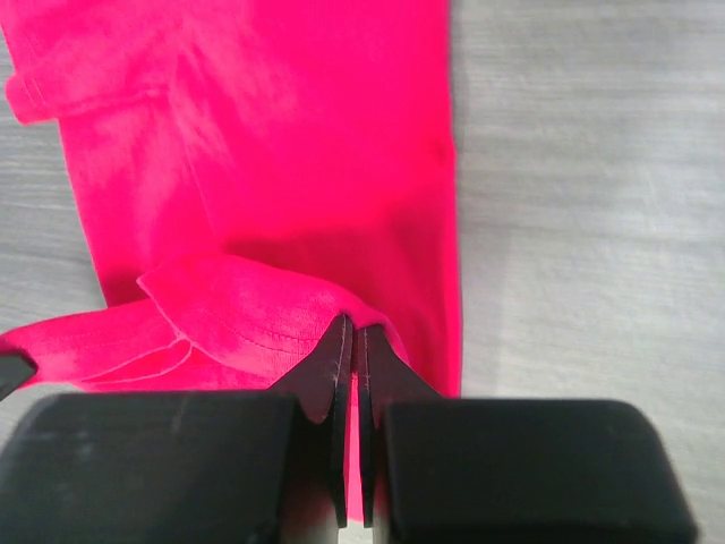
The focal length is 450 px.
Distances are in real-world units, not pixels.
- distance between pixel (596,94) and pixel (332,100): 10.1 centimetres
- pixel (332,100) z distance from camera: 18.3 centimetres
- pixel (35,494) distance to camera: 3.0 centimetres
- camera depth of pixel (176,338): 19.7 centimetres
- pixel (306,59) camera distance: 18.0 centimetres
